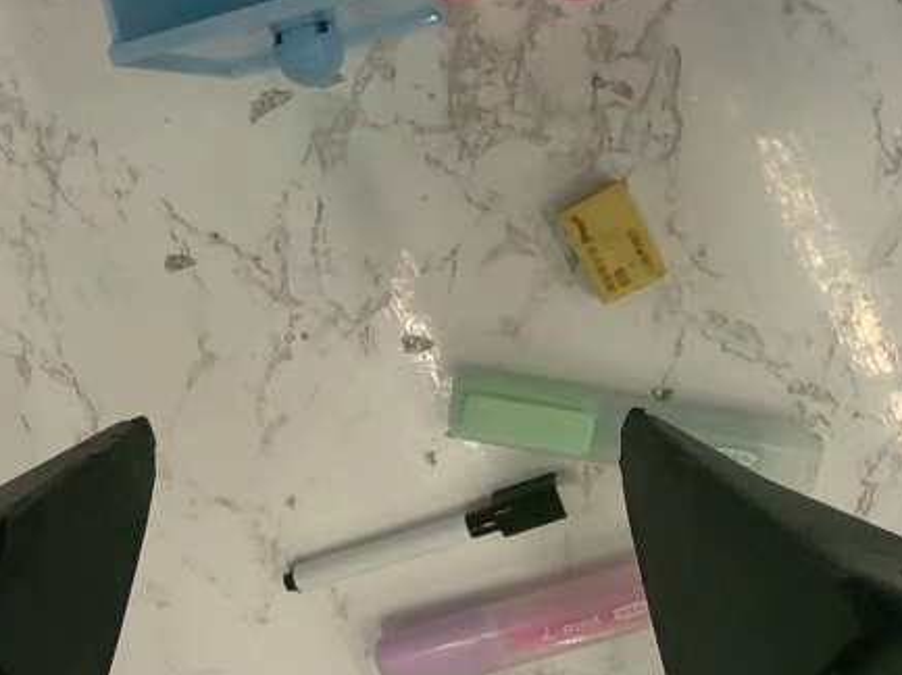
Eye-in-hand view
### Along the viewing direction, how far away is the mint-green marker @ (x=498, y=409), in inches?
about 10.2 in

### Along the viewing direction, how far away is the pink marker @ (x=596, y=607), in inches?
about 10.9 in

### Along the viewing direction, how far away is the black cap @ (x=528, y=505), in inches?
about 10.7 in

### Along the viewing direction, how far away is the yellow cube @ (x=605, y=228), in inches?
about 9.7 in

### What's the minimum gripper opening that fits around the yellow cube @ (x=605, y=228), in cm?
about 2.1 cm

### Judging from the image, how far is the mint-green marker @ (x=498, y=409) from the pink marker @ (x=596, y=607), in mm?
about 80 mm

